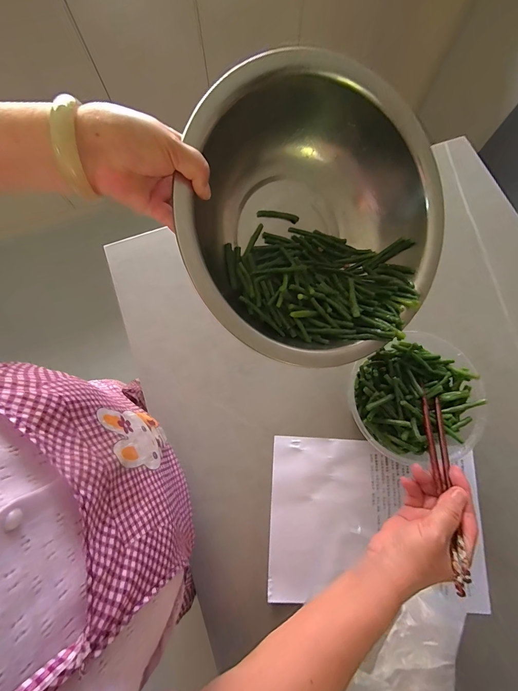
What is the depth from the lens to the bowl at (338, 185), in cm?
36.4
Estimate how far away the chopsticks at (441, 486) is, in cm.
33.0
